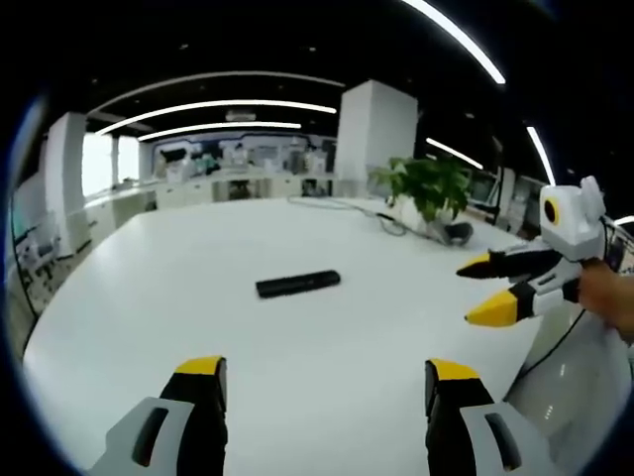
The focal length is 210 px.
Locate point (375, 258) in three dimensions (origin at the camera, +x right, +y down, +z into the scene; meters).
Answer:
(0.117, 0.008, 0.499)

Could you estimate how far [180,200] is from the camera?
2.069 metres

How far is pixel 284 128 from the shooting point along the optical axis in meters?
4.059

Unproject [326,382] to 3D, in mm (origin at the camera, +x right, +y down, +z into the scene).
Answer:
(-1, 137, 197)

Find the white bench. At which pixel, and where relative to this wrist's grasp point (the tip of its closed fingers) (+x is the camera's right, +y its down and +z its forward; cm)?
[149, 297], offset (-31.0, 2.3, 14.0)

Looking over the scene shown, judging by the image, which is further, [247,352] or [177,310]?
[177,310]

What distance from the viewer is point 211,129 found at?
349.2 cm

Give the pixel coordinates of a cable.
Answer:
(347, 205)

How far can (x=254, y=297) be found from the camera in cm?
31.9

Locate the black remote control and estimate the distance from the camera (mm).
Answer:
(297, 285), 350 mm

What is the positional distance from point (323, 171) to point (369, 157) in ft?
3.405

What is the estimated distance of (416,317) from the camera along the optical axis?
12.00 inches

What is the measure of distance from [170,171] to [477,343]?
3251 millimetres

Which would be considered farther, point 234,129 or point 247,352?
point 234,129

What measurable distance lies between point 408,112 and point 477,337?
3709 mm

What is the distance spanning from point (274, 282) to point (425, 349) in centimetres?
26.0

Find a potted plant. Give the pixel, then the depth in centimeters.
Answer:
(428,186), 61.7 centimeters

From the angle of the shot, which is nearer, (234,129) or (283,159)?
(283,159)

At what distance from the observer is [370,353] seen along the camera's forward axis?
9.39 inches

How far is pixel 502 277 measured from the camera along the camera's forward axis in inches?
7.18

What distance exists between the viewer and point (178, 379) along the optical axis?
62 millimetres
